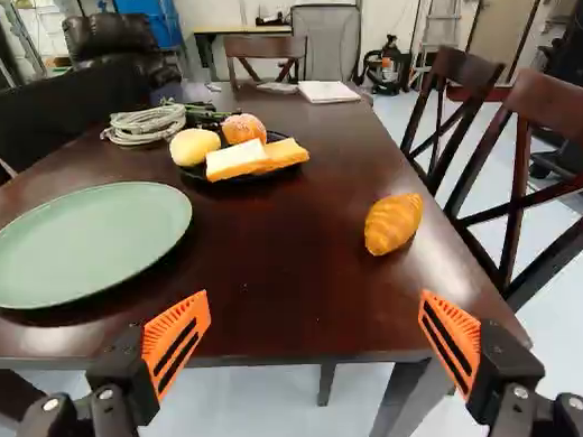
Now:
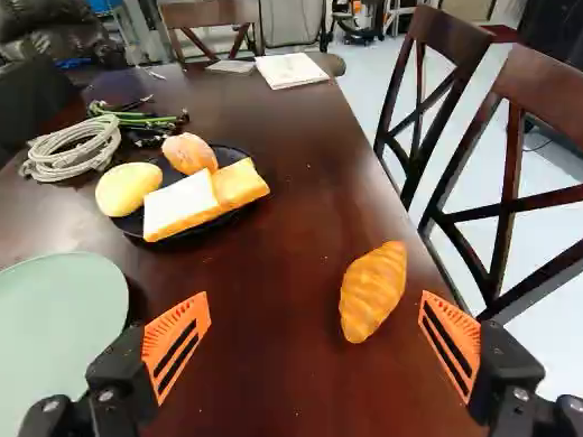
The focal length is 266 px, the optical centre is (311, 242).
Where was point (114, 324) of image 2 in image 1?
[180, 225]
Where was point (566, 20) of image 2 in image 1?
[580, 79]
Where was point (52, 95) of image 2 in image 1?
[131, 89]
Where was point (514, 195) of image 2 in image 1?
[522, 193]
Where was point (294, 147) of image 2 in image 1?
[329, 139]
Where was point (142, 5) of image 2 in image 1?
[199, 46]
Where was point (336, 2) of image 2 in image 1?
[368, 58]
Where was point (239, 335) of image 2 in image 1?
[279, 245]
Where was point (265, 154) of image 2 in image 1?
[304, 141]
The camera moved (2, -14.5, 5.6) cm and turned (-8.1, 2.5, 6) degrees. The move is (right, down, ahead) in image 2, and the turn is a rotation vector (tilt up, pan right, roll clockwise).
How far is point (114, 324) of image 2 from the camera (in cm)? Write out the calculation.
In image 1: (180, 225)
Lens distortion: small
Without the rotation = (180, 225) rotated by (8.1, -2.5, -6) degrees = (160, 201)
Shift in y = 201 − 324 = -123 px
Pixels from centre = 201 − 242 = -41 px
Depth = (focal length × move down − pixels from centre × move ahead) / shift = (266 × (-14.5) − (-41) × 5.6) / (-123) = (-3857 − (-229.6)) / (-123) = -3627.4 / (-123) = 29.5 cm
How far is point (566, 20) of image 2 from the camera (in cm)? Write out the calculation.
In image 1: (580, 79)
Lens distortion: too large to triangulate
Depth by eye ≈ 170.3 cm
